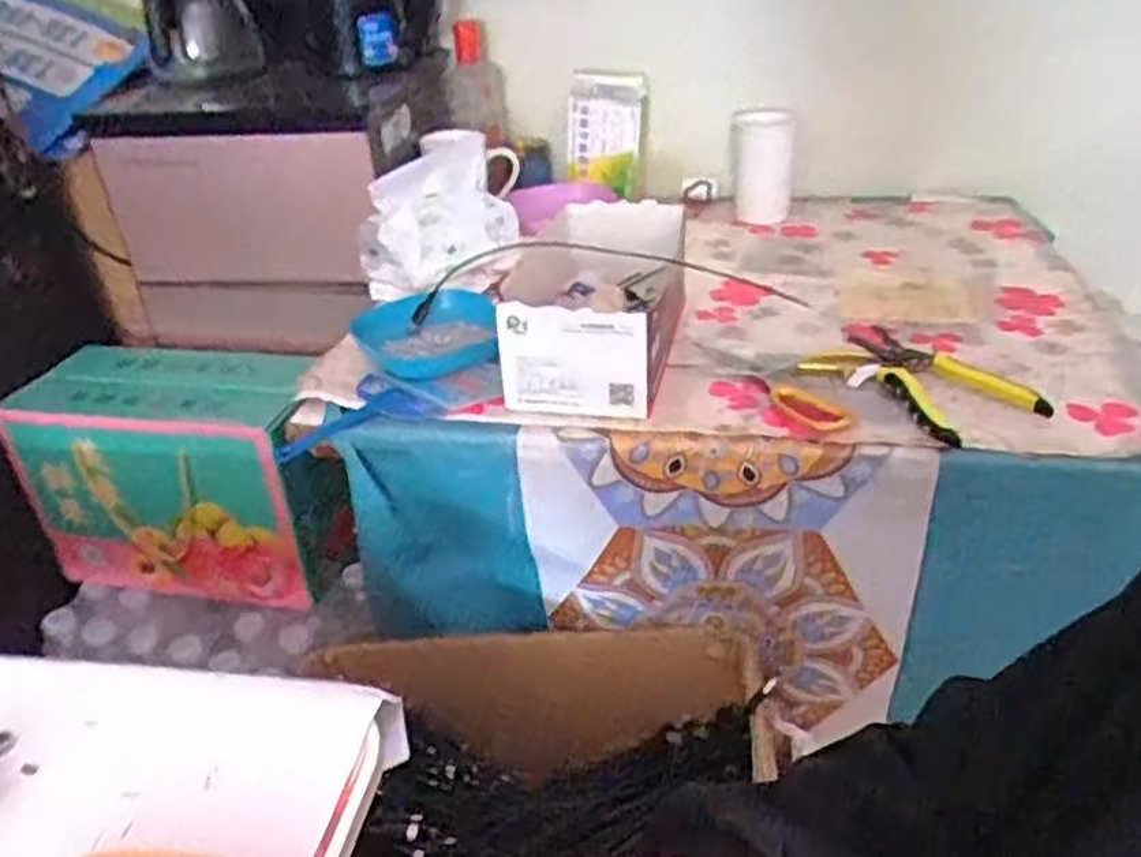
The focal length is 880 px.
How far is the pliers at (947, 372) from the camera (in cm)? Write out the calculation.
Opposite edges: (848, 330), (1054, 414)
Actual size across the line of sight ≈ 18.2 cm
Size in the image = sqrt((1054 - 848)^2 + (414 - 330)^2) = 222 px
Depth = focal length * actual size / size in the image = 880 * 18.2 / 222 = 72.1 cm
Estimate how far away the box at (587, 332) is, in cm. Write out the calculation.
Opposite edges: (593, 201), (592, 418)
Actual size across the line of sight ≈ 19.9 cm
Size in the image = sqrt((593 - 592)^2 + (418 - 201)^2) = 217 px
Depth = focal length * actual size / size in the image = 880 * 19.9 / 217 = 80.7 cm
